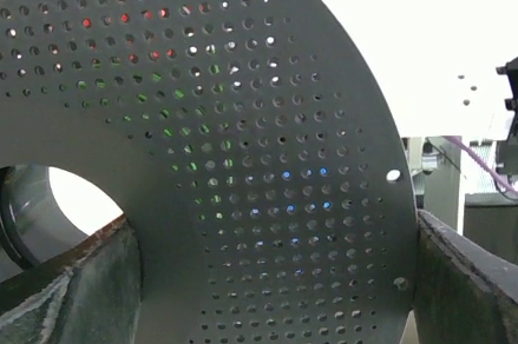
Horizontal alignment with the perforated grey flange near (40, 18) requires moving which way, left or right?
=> left
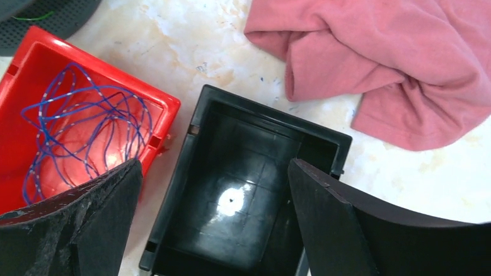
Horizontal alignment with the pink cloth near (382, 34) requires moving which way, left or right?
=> right
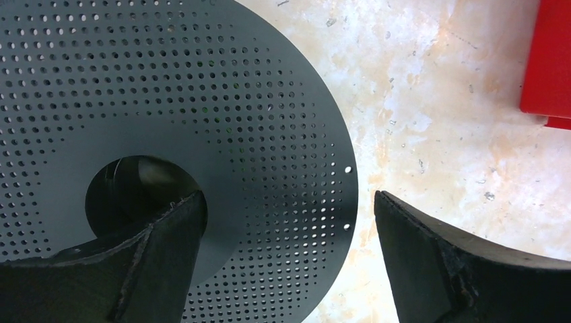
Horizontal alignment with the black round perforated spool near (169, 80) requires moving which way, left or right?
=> left
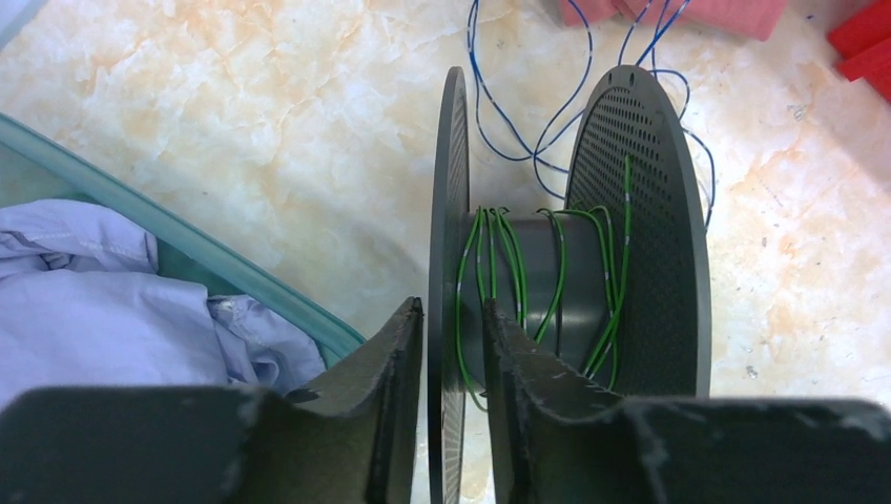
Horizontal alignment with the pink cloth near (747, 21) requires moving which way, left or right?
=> right
